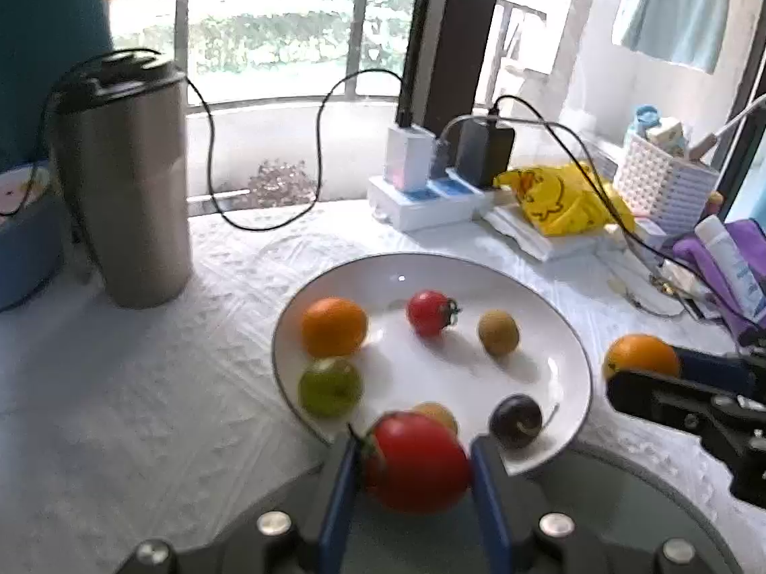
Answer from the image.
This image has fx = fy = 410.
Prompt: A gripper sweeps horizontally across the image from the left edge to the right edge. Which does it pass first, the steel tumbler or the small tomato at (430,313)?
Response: The steel tumbler

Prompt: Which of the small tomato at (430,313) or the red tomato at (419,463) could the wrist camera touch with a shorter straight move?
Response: The red tomato

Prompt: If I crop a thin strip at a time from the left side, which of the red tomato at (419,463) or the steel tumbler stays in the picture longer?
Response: The red tomato

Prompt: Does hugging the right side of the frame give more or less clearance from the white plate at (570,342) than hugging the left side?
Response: Less

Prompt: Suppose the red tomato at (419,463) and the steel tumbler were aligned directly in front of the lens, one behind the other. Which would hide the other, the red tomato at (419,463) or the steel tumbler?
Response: The red tomato

